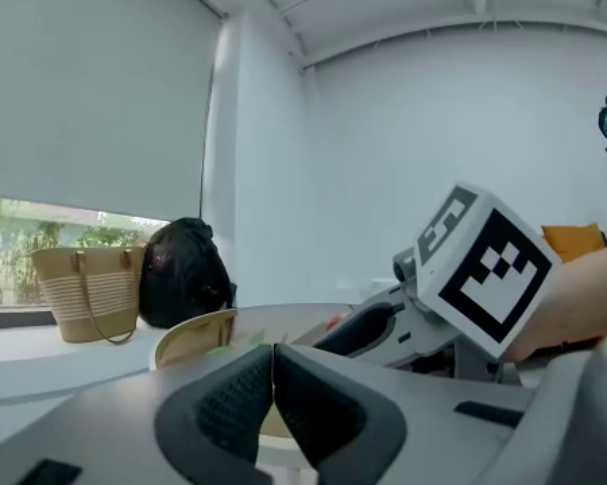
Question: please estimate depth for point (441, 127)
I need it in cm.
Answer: It's 145.1 cm away.

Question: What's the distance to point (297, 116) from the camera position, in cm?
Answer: 163.2 cm.

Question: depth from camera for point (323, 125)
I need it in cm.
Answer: About 188.8 cm from the camera.

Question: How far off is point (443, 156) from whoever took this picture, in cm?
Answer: Estimated at 144.9 cm.

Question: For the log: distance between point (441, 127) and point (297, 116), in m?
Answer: approx 1.216 m

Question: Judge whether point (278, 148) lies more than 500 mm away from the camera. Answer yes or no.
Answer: Yes

